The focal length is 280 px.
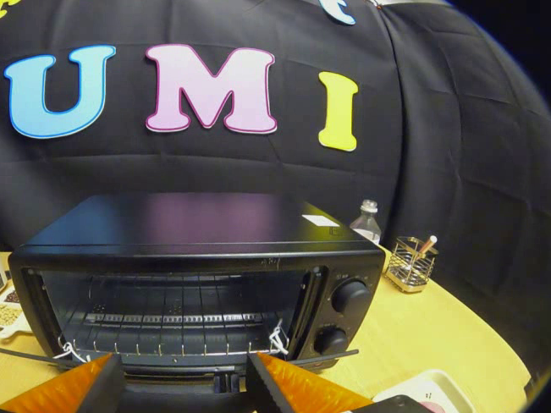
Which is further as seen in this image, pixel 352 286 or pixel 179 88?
pixel 179 88

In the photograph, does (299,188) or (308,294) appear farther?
(299,188)

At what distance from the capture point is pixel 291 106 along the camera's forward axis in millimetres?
727

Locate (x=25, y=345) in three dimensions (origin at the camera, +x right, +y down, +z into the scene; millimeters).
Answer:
(-305, 200, 199)

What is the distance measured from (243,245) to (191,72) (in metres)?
0.584

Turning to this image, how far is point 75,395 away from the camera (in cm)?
6.2

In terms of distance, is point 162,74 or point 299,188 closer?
point 162,74

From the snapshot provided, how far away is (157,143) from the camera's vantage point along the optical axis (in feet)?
1.988

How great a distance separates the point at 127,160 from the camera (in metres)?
0.584

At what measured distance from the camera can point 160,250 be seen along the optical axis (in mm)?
187

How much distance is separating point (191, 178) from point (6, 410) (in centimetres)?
66.1

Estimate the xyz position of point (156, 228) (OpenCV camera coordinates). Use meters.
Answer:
(-0.107, 0.021, 0.234)

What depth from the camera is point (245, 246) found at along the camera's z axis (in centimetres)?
21.5

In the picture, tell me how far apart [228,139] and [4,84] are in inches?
24.70

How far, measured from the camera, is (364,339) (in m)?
0.370

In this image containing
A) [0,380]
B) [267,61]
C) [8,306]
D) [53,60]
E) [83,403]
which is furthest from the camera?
[267,61]

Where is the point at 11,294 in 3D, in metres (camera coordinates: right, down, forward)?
(-0.419, 0.153, 0.274)

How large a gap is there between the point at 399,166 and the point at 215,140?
0.682 m

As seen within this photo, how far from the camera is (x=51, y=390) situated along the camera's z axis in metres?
0.058

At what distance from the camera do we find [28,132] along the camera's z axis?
0.451m

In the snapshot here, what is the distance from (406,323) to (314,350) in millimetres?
251

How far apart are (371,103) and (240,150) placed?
50.9 cm

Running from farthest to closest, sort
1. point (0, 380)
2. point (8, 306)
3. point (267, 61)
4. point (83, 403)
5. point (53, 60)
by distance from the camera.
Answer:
point (267, 61) > point (53, 60) > point (8, 306) > point (0, 380) > point (83, 403)
